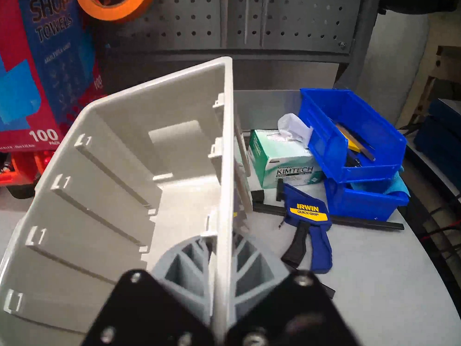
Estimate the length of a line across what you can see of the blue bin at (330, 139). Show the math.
Actual size ≈ 13.8 cm
Edges: (311, 135), (404, 138)
Size in pixels = √((404 - 311)² + (138 - 135)²) = 93 px
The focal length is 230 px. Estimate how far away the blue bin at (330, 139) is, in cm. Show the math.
Distance from the camera = focal length · actual size / size in pixels = 230 · 13.8 / 93 = 34.1 cm
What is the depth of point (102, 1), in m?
0.287
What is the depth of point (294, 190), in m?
0.402
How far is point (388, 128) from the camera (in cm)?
31.5
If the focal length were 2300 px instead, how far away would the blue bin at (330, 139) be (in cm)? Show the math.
Distance from the camera = focal length · actual size / size in pixels = 2300 · 13.8 / 93 = 341.3 cm
